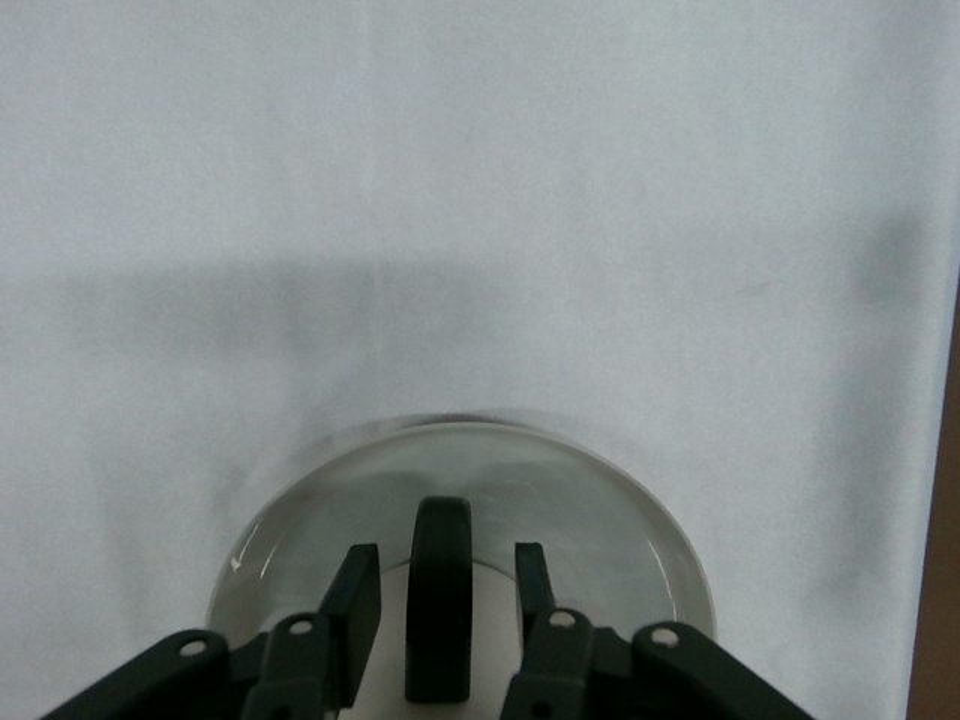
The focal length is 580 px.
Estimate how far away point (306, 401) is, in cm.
21.2
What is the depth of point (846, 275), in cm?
20.8
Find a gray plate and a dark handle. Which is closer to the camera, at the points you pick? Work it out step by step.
Gray plate: pixel (599, 509), depth ~ 21.5 cm
Dark handle: pixel (440, 602), depth ~ 15.6 cm
Comparison: 15.6 < 21.5
Closer: dark handle
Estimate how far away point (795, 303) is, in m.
0.210
